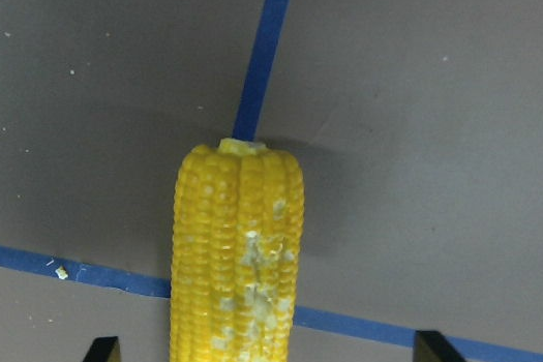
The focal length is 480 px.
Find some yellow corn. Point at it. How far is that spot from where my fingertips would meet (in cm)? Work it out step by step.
Where the fingertips would meet: at (263, 344), depth ≈ 16.0 cm
Yellow corn: at (240, 274), depth ≈ 17.6 cm
Forward = object depth − fingertip depth = 17.6 − 16.0 = 1.6 cm
Right of the fingertips ≈ -0.7 cm
Down from the fingertips ≈ -2.0 cm
Total distance = √(forward² + right² + down²) = √(1.6² + (-0.7)² + (-2.0)²) = 2.7 cm
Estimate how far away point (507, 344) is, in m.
0.242
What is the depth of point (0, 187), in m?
0.213
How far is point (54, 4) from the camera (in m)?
0.200
